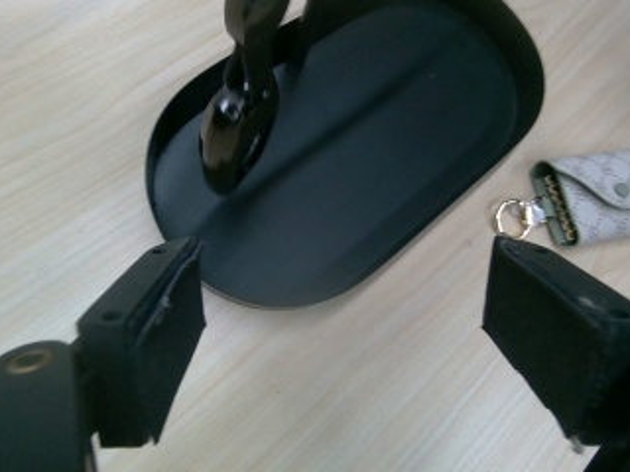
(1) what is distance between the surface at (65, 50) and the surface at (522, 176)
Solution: 12.7 inches.
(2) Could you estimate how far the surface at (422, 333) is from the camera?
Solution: 10.6 inches.
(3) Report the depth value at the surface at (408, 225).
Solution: 11.2 inches.
